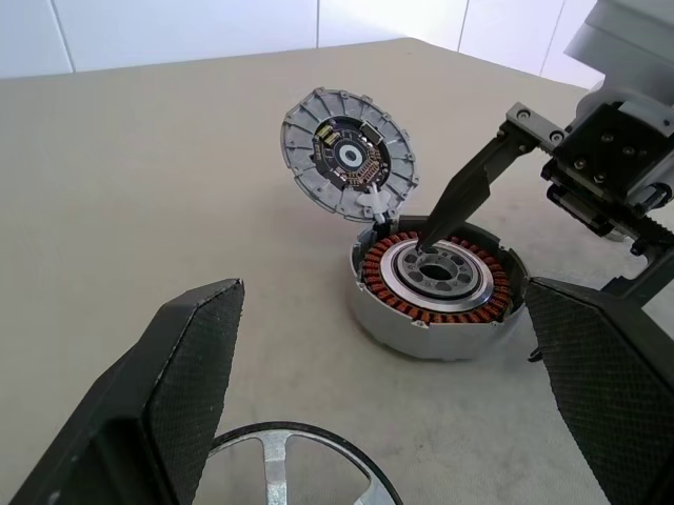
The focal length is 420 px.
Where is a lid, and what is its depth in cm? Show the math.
Position in the image: (350, 157)
Endpoints: (295, 107), (401, 202)
Apparent size = sqrt((401 - 295)^2 + (202 - 107)^2) = 142 px
Actual size ≈ 8.2 cm
Distance from the camera = focal length * actual size / apparent size = 420 * 8.2 / 142 = 24.3 cm
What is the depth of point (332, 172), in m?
0.241
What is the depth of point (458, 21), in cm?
85.8
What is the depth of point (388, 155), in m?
0.246
